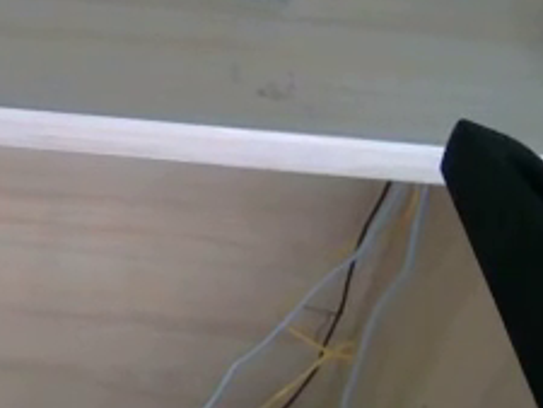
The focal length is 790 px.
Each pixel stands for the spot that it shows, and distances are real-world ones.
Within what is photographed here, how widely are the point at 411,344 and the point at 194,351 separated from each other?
0.29 metres

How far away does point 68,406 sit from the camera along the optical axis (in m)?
1.09

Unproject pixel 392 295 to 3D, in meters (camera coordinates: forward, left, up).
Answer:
(0.909, -0.125, -0.100)

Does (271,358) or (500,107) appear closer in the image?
(500,107)

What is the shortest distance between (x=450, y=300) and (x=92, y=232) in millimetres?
383

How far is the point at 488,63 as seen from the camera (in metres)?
0.39

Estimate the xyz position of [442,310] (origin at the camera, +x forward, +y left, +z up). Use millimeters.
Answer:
(821, -159, -103)

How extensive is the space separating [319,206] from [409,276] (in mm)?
117

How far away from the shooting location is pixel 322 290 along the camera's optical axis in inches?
37.99

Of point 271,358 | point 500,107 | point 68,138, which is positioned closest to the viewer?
point 68,138

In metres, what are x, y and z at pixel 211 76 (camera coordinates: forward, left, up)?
(0.332, 0.026, 0.054)

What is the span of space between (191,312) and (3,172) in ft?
1.00

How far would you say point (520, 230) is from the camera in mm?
120

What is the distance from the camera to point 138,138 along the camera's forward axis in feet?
1.00

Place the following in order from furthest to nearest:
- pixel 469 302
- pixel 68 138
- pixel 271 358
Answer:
pixel 271 358, pixel 469 302, pixel 68 138

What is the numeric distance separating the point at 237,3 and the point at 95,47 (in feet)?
0.28

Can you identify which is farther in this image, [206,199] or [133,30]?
[206,199]

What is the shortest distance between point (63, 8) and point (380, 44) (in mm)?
148

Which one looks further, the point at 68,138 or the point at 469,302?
the point at 469,302

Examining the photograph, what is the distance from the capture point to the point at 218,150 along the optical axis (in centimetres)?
31.6

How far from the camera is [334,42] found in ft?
1.23

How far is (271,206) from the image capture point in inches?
35.19

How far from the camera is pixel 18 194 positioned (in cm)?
83.8
